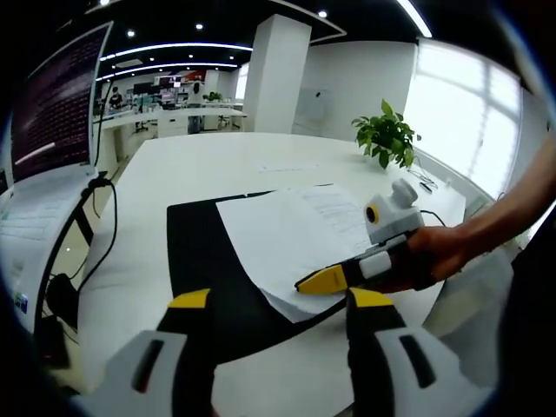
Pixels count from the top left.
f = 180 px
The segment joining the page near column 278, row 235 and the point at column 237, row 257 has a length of 9 centimeters.
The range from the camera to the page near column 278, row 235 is 33 centimeters.
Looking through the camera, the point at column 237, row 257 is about 27 centimeters away.
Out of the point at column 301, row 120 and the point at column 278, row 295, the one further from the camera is the point at column 301, row 120.
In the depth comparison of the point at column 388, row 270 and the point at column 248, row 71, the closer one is the point at column 388, row 270.
